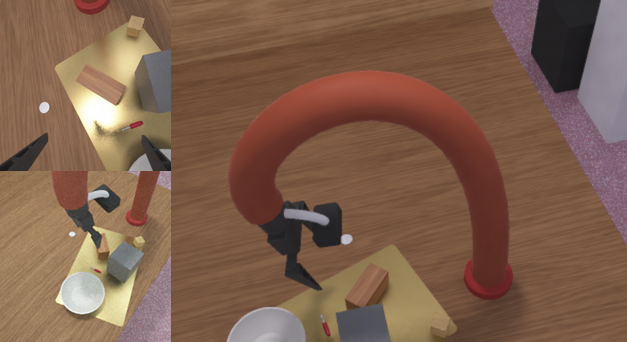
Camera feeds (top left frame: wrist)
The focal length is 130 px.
Measured sideways from the fingers, the position of the coin is 12.2 cm left.
To bring the tool in line with the plug, nudge it right.
The lateral shift required before the jaws line up with the block at (101,84) is 0.4 cm right.
Along the tool axis, the block at (101,84) sits beyond the tool tip by 10.7 cm.
